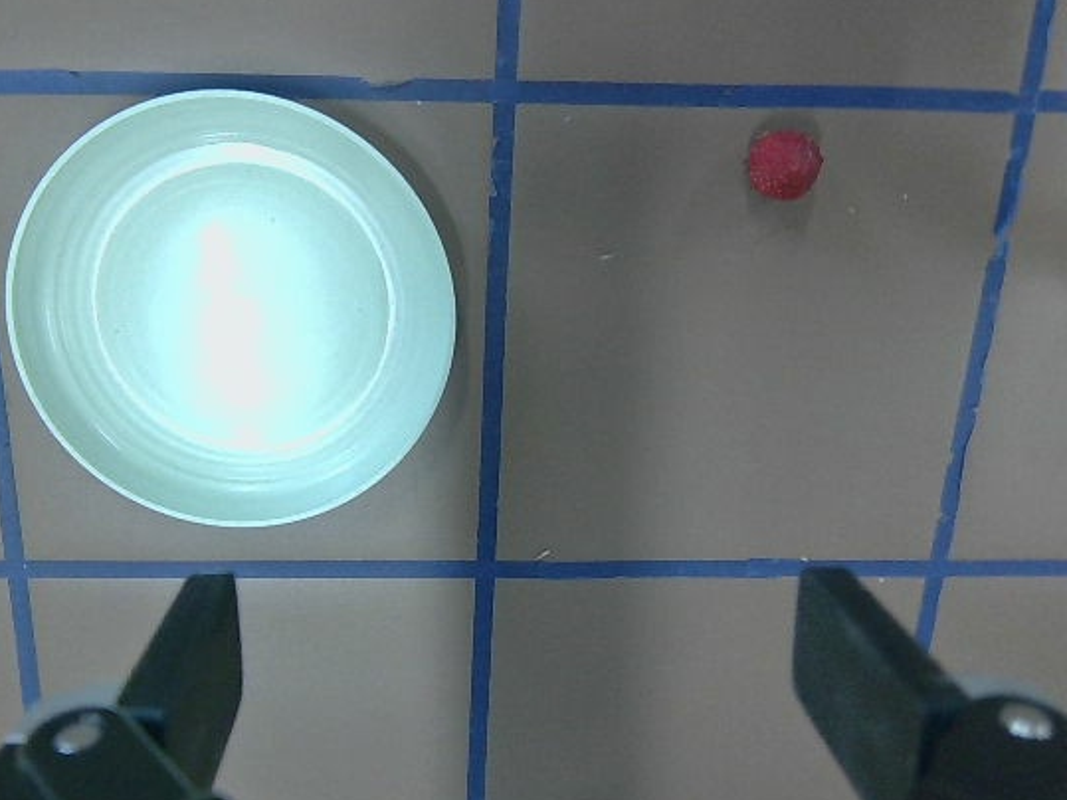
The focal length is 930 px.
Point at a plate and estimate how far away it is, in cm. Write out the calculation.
Location: (232, 300)
Edge pixels: (6, 308), (454, 308)
Apparent size = 454 - 6 = 448 px
Real size: about 19.5 cm
Distance = focal length * real size / apparent size = 930 * 19.5 / 448 = 40.5 cm
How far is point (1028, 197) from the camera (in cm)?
43.0
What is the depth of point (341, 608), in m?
0.478
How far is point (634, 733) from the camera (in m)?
0.508
